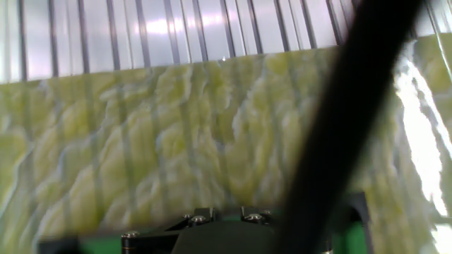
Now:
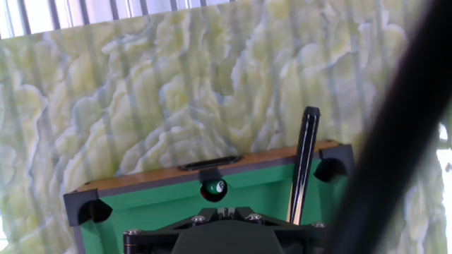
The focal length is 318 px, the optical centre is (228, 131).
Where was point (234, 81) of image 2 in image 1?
[235, 130]
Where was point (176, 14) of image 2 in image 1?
[178, 67]
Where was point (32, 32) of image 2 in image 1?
[29, 79]
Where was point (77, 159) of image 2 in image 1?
[57, 208]
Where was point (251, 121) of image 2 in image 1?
[253, 171]
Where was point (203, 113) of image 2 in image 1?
[202, 162]
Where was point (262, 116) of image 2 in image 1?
[264, 165]
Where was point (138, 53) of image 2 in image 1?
[137, 101]
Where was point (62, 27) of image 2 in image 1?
[60, 76]
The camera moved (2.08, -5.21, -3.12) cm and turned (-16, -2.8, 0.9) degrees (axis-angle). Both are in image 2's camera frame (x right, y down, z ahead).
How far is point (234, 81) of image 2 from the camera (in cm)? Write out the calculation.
Same point in image 1: (235, 130)
Lens distortion: small
Corrected for the turn = (235, 130) rotated by (16, 2.8, -0.9) degrees = (251, 38)
Parallax in y = 38 − 81 = -43 px
Pixels from centre = 38 − 131 = -93 px
Depth = (focal length × move down − pixels from centre × move ahead) / parallax = (318 × (-5.21) − (-93) × (-3.12)) / (-43) = (-1656.78 − 290.16) / (-43) = -1946.94 / (-43) = 45.3 cm
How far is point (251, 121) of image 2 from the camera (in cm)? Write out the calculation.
Same point in image 1: (253, 171)
Lens distortion: small
Corrected for the turn = (253, 171) rotated by (16, 2.8, -0.9) degrees = (269, 81)
Parallax in y = 81 − 121 = -40 px
Pixels from centre = 81 − 131 = -50 px
Depth = (focal length × move down − pixels from centre × move ahead) / parallax = (318 × (-5.21) − (-50) × (-3.12)) / (-40) = (-1656.78 − 156) / (-40) = -1812.78 / (-40) = 45.3 cm
